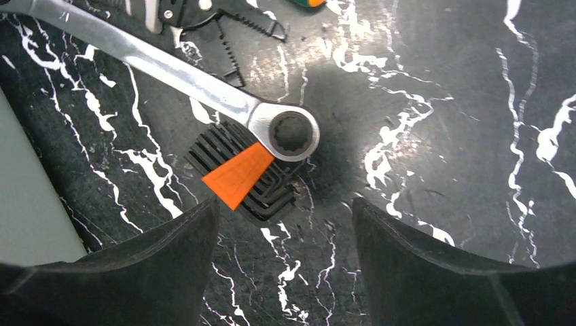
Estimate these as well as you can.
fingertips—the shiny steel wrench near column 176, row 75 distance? 10.9cm
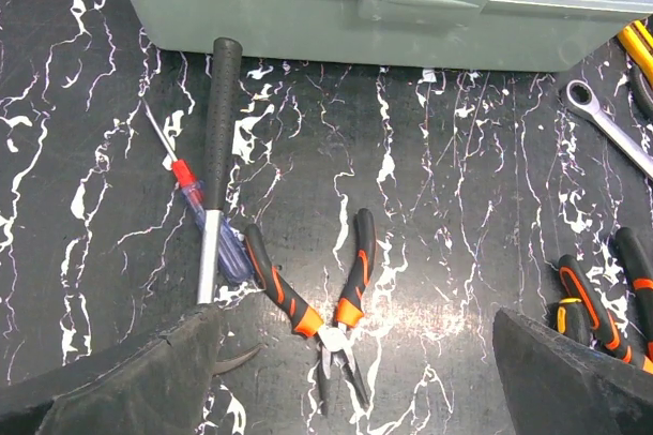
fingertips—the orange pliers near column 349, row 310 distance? 20.2cm
